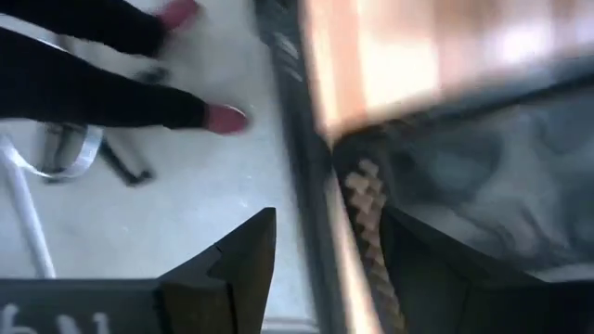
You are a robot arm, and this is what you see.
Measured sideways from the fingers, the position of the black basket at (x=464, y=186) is 72 millimetres right.
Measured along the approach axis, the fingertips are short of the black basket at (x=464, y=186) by 41 millimetres.
